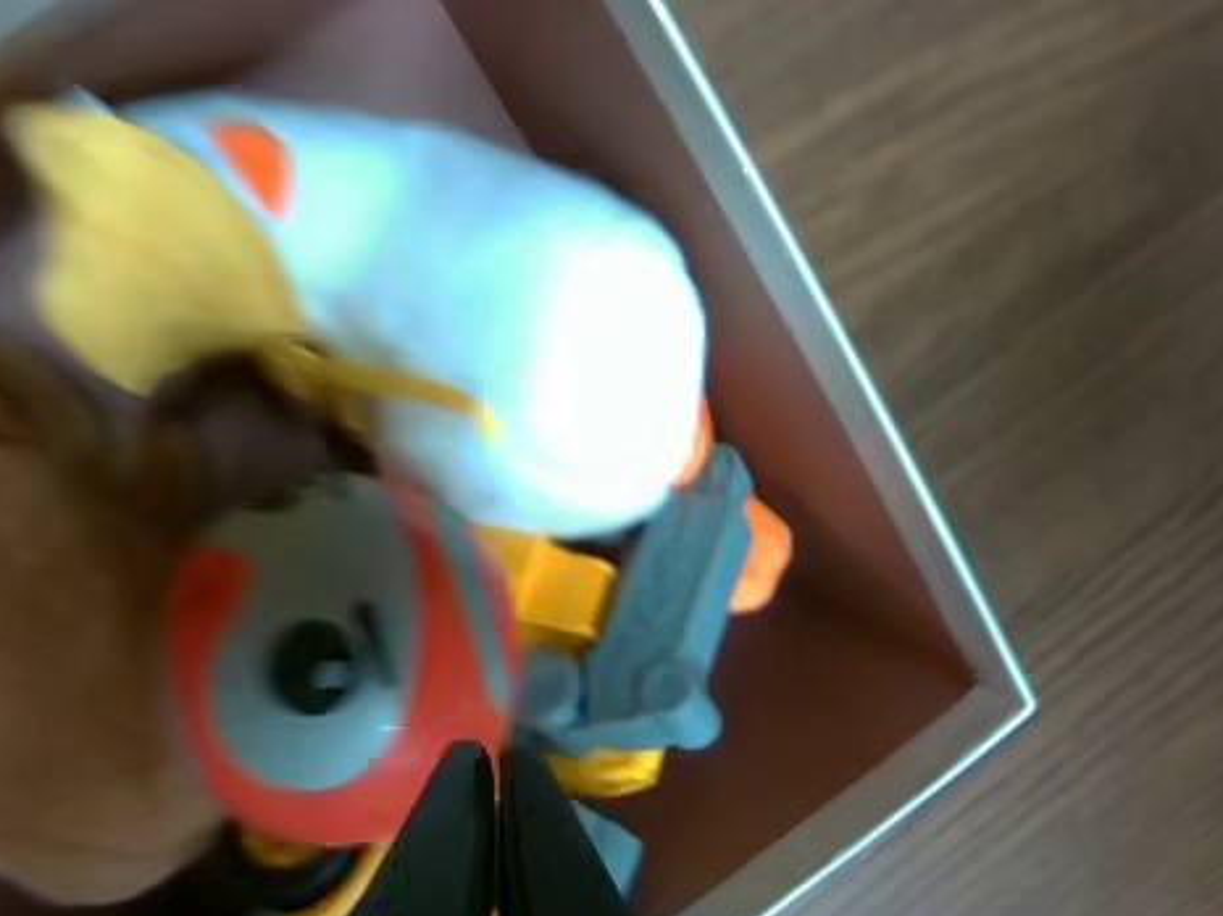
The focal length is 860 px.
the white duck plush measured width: 5.6 centimeters.
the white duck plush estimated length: 12.7 centimeters.
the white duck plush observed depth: 15.4 centimeters.
